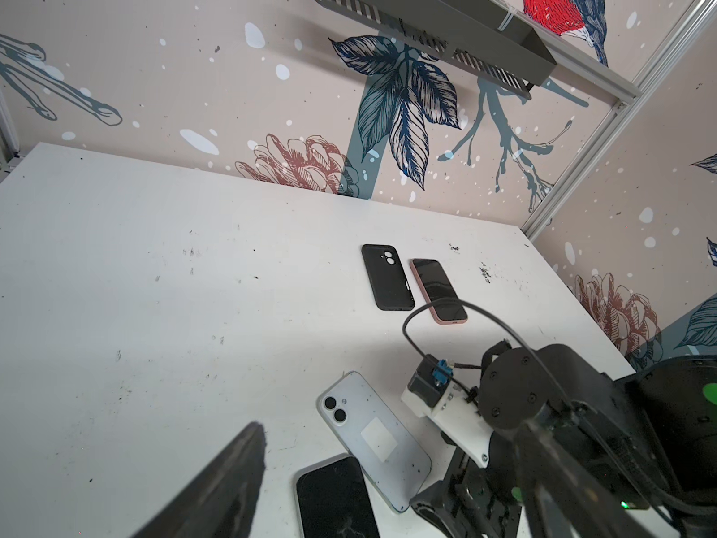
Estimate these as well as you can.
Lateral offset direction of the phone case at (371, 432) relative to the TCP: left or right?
left
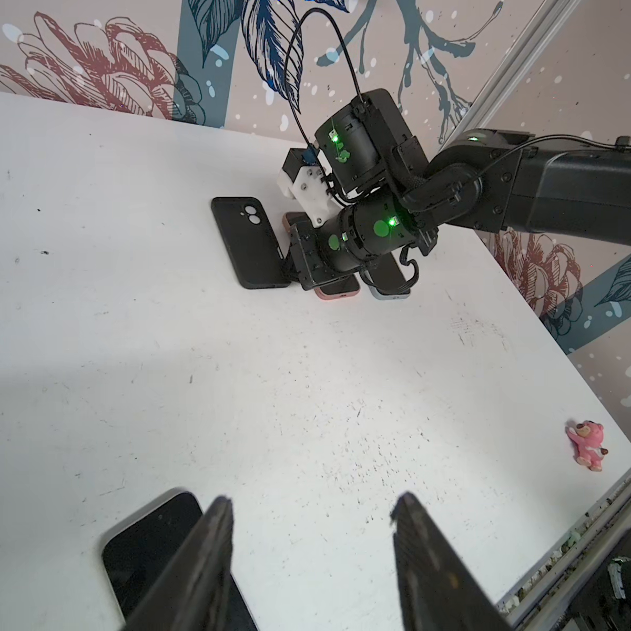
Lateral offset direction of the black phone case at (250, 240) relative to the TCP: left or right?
left
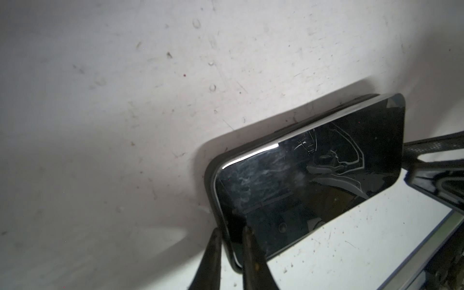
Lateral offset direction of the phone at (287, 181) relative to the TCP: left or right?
right
